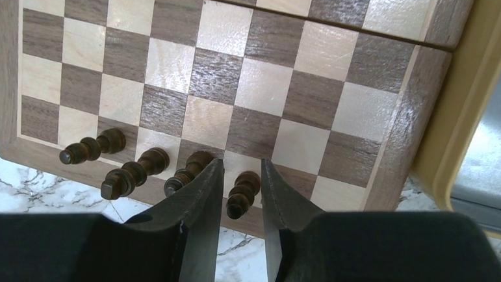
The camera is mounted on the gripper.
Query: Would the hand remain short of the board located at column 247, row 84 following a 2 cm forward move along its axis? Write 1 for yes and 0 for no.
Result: 1
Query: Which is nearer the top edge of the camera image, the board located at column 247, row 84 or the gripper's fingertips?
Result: the board located at column 247, row 84
